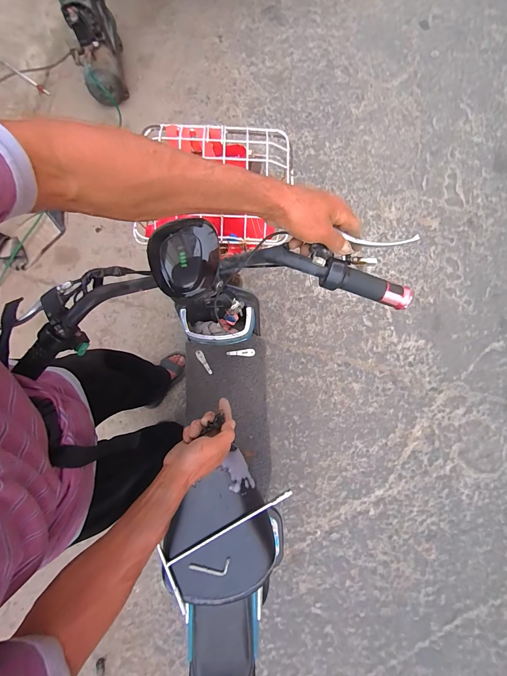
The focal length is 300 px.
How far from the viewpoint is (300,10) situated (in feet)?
5.64

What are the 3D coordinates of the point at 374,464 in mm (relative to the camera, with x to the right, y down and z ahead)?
(513, 535, 1266)

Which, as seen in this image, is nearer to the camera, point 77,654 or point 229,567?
point 77,654

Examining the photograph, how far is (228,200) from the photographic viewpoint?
1.152 ft

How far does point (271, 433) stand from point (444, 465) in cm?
74.5

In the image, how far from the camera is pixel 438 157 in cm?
155.2

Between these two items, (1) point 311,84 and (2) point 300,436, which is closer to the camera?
(2) point 300,436

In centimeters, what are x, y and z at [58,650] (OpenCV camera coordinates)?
(-20.1, 32.2, 30.8)

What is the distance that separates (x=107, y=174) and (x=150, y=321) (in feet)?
3.85

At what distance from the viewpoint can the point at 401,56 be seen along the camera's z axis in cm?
167.2

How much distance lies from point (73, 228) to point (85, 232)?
61 millimetres

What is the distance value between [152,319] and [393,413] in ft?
3.84

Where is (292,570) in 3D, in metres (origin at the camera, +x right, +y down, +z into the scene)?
(0.157, 0.934, 1.204)

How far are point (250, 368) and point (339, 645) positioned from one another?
3.742ft

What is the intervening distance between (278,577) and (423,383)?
101.3 centimetres

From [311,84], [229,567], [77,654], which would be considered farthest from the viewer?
[311,84]

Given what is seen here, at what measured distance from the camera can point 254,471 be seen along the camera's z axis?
958 millimetres

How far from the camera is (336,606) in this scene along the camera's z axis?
1.17m

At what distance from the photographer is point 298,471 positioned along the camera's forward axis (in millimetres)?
1278

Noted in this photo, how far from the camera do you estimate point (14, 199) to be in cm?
25.1

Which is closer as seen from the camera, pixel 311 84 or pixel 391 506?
pixel 391 506

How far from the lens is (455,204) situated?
150.7 cm

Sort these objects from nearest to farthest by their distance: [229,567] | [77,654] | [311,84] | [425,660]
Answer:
[77,654] → [229,567] → [425,660] → [311,84]
